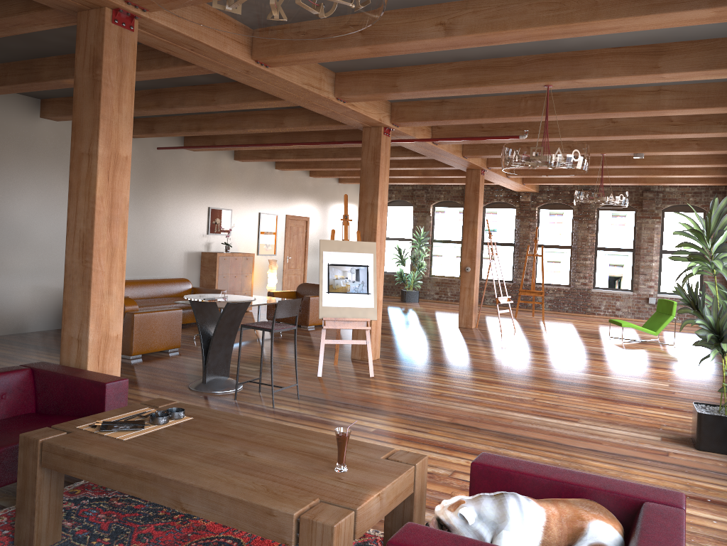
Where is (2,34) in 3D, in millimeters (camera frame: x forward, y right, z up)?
(5227, -3001, 1738)

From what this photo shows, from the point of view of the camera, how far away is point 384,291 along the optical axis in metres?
18.4

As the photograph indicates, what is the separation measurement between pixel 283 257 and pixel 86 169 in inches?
413

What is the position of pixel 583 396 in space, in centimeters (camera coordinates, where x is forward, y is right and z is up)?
(687, 240, -166)

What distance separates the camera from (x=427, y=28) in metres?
4.81

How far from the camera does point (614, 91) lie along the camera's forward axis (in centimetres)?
694

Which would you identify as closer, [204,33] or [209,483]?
[209,483]

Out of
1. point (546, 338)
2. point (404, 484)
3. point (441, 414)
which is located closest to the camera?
point (404, 484)

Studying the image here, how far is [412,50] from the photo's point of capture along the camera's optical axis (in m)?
5.08

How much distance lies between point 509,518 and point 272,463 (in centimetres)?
106

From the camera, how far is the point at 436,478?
4.21 m

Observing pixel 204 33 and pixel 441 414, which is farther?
pixel 441 414

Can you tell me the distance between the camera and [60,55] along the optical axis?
6738mm

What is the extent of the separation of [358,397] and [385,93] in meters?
3.14

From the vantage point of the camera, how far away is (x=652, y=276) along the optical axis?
1512 cm

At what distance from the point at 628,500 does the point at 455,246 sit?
49.8 feet

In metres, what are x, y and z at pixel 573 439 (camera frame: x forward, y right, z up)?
(5.27, 1.76, -1.63)

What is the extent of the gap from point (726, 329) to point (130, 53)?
16.3 ft

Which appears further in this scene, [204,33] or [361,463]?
[204,33]

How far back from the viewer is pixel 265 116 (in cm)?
910

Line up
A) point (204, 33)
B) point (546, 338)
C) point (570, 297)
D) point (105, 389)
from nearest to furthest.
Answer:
point (105, 389) < point (204, 33) < point (546, 338) < point (570, 297)

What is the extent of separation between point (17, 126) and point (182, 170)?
328 cm

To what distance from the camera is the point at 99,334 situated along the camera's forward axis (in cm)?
440
